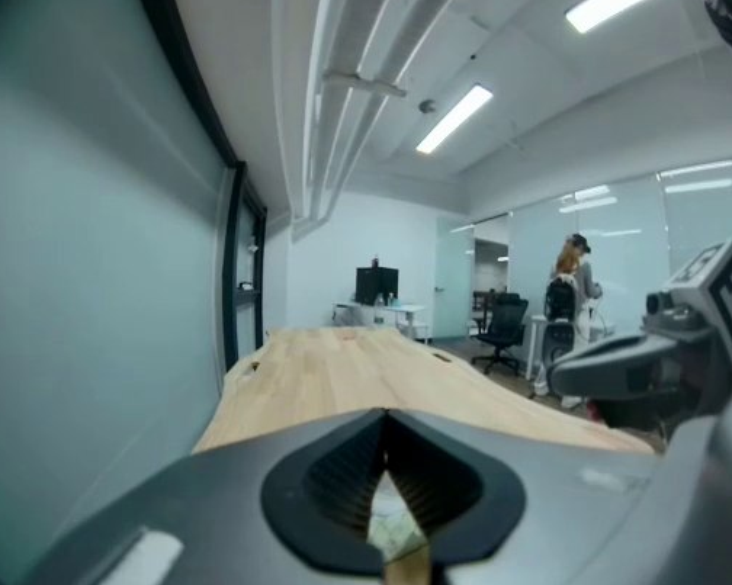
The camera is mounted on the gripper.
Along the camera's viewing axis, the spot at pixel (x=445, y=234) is three hundred ninety-two centimetres out.
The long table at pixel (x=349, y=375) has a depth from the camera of sixty-three centimetres.
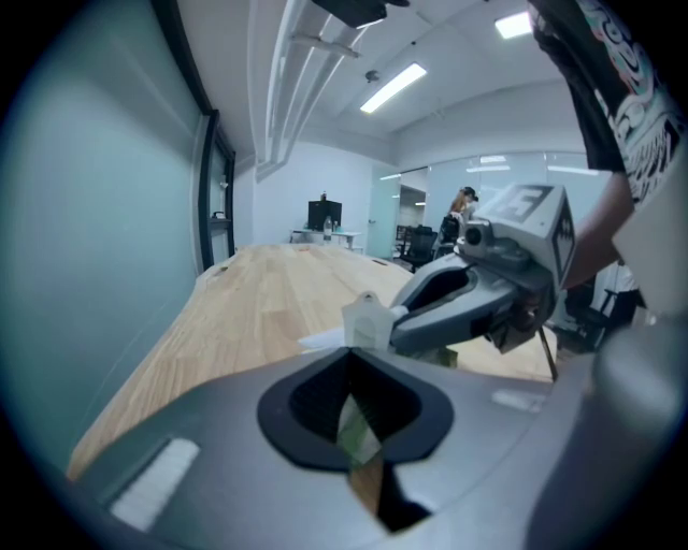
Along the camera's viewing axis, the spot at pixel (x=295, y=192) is two hundred eighty-seven centimetres out.
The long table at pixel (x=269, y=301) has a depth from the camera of thirty-four centimetres.
